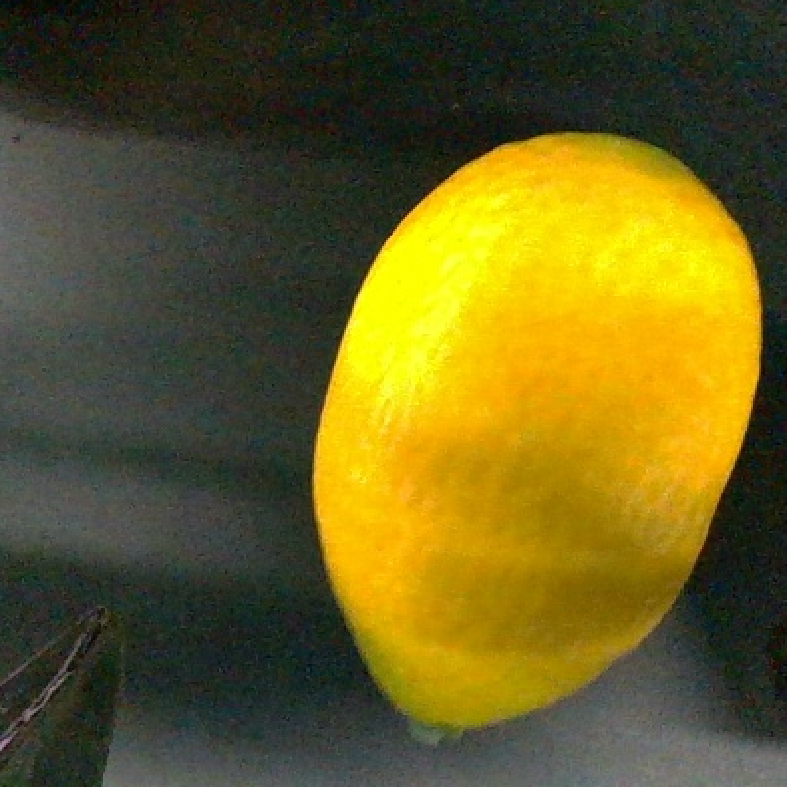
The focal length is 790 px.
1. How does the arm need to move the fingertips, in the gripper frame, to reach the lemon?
right 10 millimetres; up 30 millimetres; forward 2 millimetres
